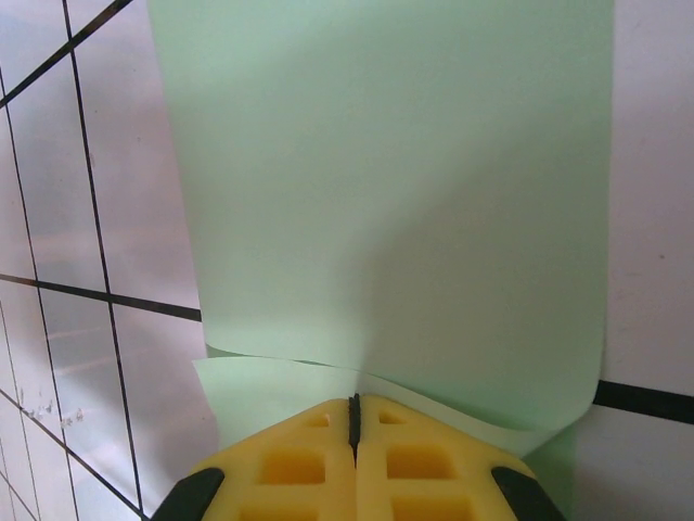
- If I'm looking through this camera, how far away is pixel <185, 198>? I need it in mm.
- About 128 mm from the camera.
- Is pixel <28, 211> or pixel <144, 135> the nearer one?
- Pixel <144, 135>.
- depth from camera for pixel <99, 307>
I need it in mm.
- About 187 mm from the camera.
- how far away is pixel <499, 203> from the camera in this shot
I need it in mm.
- Maybe 69 mm.
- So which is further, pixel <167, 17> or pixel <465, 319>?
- Pixel <167, 17> is farther.
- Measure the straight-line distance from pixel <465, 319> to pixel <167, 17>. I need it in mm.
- Close to 116 mm.
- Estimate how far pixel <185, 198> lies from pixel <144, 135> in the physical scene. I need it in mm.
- Somewhere around 30 mm.
